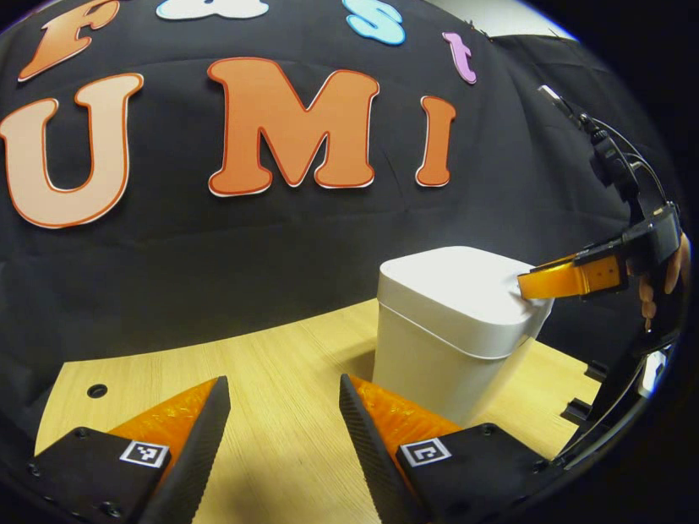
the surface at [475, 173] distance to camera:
85.9 centimetres
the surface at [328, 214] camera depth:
58.5 centimetres
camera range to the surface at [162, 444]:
5.8 centimetres
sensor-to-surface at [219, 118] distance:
36.4 centimetres
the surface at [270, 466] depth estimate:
29.4 centimetres
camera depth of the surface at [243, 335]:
60.2 centimetres
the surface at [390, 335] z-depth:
37.1 centimetres
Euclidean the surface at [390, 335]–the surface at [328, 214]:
33.6 centimetres
